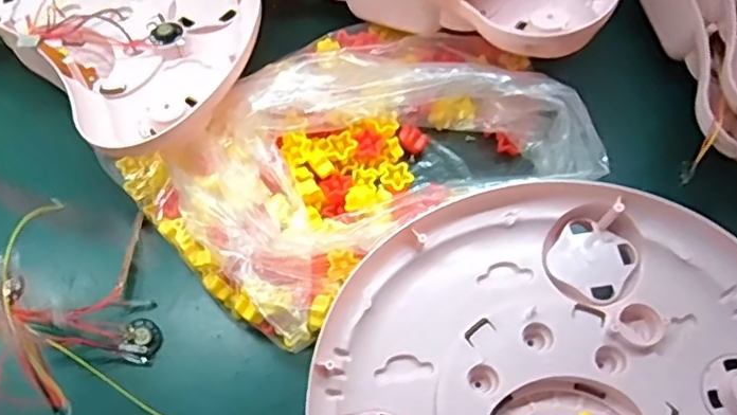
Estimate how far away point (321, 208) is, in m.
0.442
